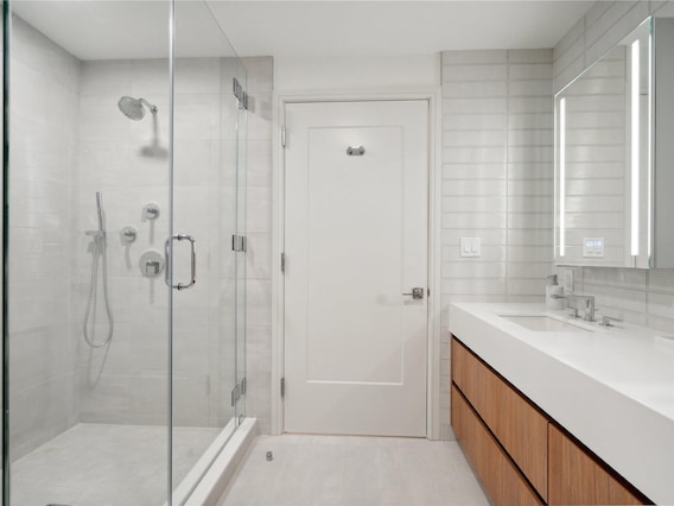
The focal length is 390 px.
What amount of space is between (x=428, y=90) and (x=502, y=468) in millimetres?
2004

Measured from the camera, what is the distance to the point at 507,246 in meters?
2.32

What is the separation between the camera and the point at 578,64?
2.03 meters

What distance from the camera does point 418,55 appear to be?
7.73 feet

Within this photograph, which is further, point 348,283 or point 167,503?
point 348,283

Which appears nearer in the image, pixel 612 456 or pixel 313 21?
pixel 612 456

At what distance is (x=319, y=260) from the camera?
2.43 metres

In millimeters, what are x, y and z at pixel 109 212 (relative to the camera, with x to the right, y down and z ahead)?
(-710, -128, 1223)

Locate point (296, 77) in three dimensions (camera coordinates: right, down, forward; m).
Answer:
(-0.25, -1.09, 2.41)

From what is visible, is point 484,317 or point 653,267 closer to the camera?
point 653,267

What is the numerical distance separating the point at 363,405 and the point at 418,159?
1.55 meters

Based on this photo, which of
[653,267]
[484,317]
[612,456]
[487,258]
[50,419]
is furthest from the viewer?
[487,258]

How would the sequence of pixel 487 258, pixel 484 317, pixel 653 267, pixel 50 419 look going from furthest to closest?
1. pixel 487 258
2. pixel 484 317
3. pixel 653 267
4. pixel 50 419

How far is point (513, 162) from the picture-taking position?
2.31 meters

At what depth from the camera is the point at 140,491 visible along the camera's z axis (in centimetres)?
135

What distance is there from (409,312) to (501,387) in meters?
0.92

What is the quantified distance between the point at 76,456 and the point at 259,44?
2.17 m

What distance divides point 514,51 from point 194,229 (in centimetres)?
210

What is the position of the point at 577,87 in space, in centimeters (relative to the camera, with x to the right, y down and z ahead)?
(117, -81, 187)

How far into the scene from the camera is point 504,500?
1.46 meters

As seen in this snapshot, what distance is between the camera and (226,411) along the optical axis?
2.08 meters

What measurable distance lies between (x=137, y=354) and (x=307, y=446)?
1329mm

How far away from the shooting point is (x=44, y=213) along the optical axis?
41.5 inches
